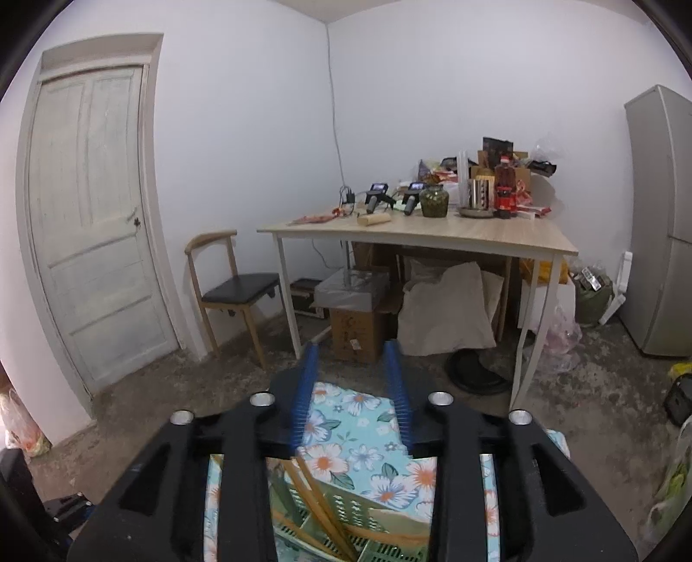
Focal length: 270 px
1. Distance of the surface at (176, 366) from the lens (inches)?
51.8 in.
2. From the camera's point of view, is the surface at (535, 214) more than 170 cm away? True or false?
False.
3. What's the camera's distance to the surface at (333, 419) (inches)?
15.5 in.
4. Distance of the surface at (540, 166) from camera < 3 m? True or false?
True.
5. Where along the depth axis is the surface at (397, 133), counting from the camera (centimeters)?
190.3 cm.
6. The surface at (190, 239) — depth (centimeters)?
128.8 cm.
